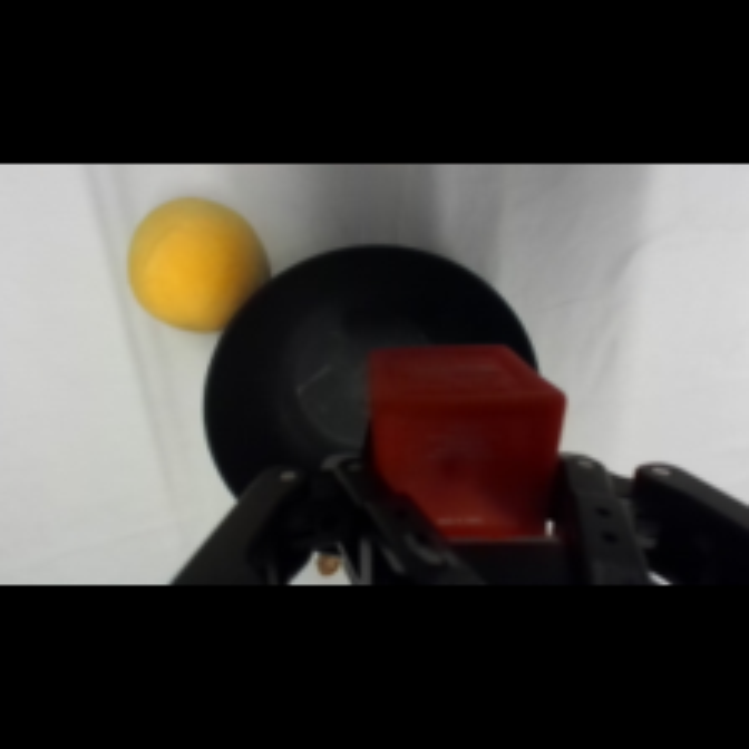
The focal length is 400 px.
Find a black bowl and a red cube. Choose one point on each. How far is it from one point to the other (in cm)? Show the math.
Black bowl: at (302, 359), depth ≈ 25.4 cm
Red cube: at (459, 439), depth ≈ 11.7 cm
Difference across the image ≈ 7.6 cm
Depth difference = 25.4 − 11.7 = 13.7 cm
Distance = √(difference across the image² + depth difference²) = √(7.6² + 13.7²) = 15.7 cm
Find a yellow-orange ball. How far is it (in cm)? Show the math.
Location: (198, 262)
Opposite edges: (146, 310), (238, 217)
Span in pixels = √((238 − 146)² + (310 − 217)²) = 131 px
Actual span ≈ 6.3 cm
Distance from the camera = focal length × actual span ÷ span in pixels = 400 × 6.3 ÷ 131 = 19.2 cm
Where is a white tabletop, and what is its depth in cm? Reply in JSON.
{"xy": [636, 285], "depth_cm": 25.6}
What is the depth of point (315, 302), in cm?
23.2
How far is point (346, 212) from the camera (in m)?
0.234
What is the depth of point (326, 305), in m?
0.238
